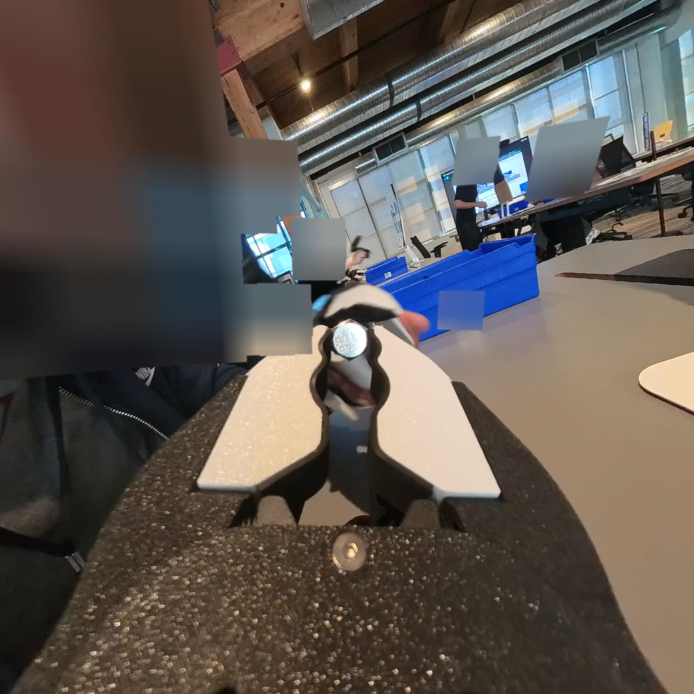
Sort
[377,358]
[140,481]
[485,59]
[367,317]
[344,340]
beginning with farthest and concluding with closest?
[485,59] > [367,317] > [344,340] > [377,358] > [140,481]

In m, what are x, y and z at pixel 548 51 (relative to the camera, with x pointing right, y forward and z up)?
(3.094, 4.470, 4.542)

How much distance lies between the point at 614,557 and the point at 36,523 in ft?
1.101

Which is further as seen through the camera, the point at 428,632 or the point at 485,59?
the point at 485,59

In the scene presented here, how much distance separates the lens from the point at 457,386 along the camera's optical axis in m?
0.095

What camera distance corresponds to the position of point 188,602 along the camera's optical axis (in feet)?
0.142

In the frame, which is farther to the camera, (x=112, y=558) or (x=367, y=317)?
(x=367, y=317)

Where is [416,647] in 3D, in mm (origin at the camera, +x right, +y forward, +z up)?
(10, 40, -42)

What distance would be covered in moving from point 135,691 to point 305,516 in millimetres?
226

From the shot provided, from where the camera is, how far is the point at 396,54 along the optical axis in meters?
4.157

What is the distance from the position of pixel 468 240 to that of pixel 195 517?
3.815 m

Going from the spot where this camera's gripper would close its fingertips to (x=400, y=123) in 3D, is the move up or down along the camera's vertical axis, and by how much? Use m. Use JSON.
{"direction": "up", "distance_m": 3.611}

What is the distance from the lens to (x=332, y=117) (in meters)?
4.026

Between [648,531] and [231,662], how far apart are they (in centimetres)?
19.5

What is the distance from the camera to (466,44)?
149.37 inches

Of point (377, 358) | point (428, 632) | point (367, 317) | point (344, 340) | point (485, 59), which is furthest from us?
point (485, 59)

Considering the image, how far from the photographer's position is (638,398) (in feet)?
0.708

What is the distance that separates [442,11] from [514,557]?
5.431m

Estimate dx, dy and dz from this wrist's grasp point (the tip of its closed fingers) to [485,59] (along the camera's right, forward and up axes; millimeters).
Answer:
(2063, 4191, 4273)

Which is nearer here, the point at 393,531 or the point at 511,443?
the point at 393,531

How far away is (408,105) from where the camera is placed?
4535 mm

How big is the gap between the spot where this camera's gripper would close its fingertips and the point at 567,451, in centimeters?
17.7

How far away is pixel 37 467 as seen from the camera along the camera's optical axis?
0.664 feet

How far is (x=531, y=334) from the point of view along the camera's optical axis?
1.249ft

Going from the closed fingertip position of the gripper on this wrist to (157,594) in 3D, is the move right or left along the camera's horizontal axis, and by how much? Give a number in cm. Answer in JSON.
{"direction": "left", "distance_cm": 3.0}

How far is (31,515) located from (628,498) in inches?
14.26

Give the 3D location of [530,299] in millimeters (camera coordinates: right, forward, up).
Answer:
(317, 504, 82)
